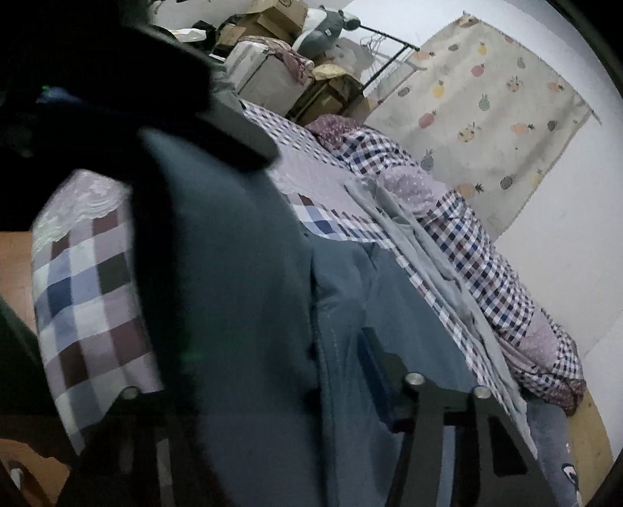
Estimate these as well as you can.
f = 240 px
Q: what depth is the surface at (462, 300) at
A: 501 mm
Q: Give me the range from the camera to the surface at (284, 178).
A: 302 mm
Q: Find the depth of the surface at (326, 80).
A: 1059 mm
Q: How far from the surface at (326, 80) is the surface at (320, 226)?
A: 1303 mm
